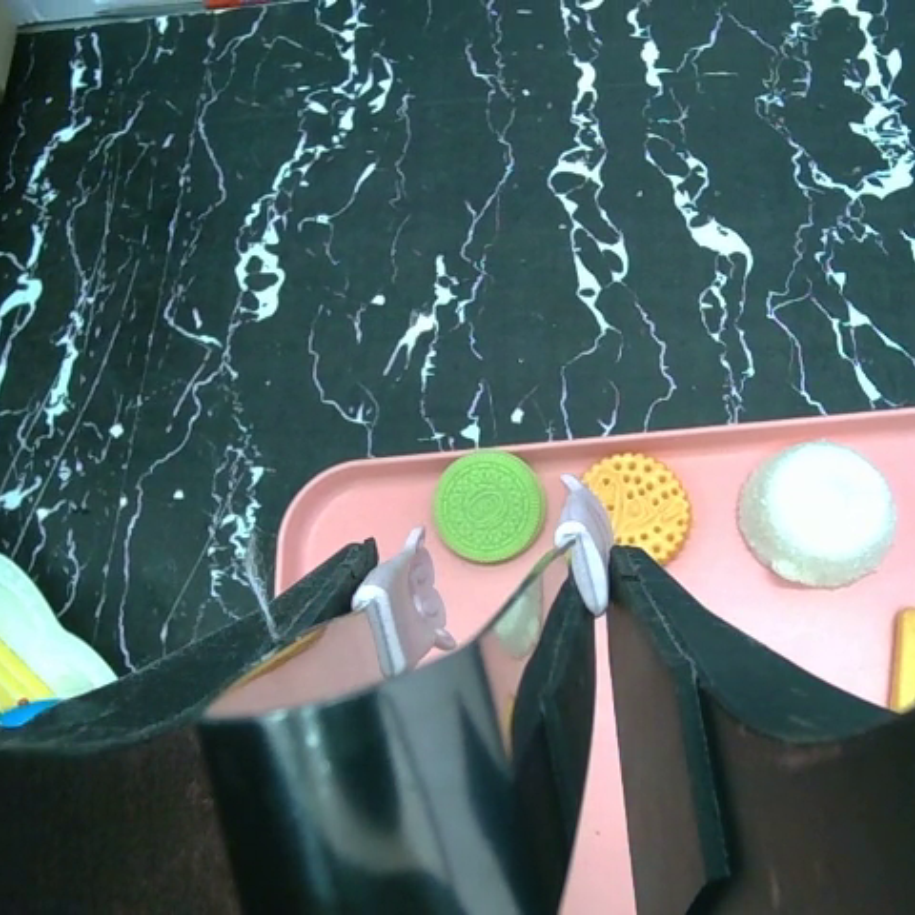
<question>To put the yellow dotted biscuit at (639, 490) on the opposite side of the round green pastry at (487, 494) in the camera's view, should it be moved left or right?
1: right 2: left</question>
<answer>2</answer>
<question>In the camera's image, would moving the yellow dotted biscuit straight to the left head it toward the round green pastry?
1: no 2: yes</question>
<answer>2</answer>
